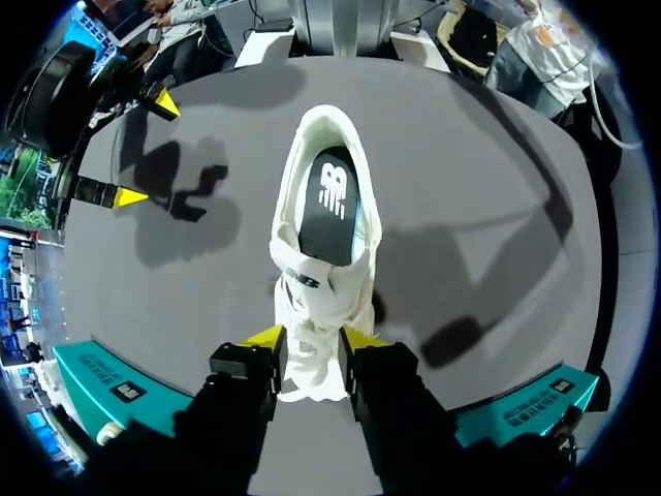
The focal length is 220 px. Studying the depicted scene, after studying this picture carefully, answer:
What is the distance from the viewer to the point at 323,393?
188mm

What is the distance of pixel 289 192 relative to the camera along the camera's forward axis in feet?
0.62

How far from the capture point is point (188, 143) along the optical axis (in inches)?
11.49

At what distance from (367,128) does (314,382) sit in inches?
12.71

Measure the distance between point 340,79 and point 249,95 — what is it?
15.7cm

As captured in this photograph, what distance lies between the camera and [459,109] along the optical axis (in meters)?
0.27

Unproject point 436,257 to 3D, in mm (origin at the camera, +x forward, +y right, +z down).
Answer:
(251, 143, 13)

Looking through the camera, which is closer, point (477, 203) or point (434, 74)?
point (477, 203)

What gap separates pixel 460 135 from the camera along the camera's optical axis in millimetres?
265

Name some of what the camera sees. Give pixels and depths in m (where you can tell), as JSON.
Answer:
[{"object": "shoe tongue", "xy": [308, 367]}, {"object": "smooth dark insole", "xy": [332, 213], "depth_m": 0.225}]

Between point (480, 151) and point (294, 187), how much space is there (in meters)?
0.30

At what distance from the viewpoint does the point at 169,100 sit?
141mm

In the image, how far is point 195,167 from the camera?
285 mm

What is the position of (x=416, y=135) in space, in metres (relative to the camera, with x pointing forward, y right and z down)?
(0.269, 0.137, -0.163)

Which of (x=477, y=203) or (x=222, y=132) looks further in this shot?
(x=222, y=132)

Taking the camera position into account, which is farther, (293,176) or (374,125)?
(374,125)

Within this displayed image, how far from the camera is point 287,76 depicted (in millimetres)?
294

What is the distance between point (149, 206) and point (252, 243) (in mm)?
222
